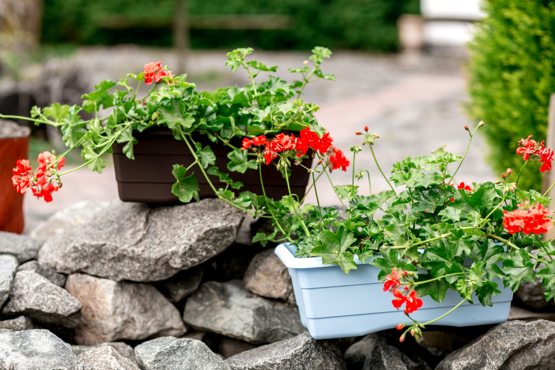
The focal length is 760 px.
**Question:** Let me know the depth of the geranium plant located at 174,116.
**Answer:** ~1.31 metres

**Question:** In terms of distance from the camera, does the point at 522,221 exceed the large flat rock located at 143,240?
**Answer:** nope

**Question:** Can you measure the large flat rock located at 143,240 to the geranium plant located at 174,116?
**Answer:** ~0.25 metres

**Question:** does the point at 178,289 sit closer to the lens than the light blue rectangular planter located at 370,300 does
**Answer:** nope

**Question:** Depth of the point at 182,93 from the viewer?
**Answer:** ~1.33 metres

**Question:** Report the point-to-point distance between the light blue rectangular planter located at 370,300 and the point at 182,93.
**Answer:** ~0.48 metres

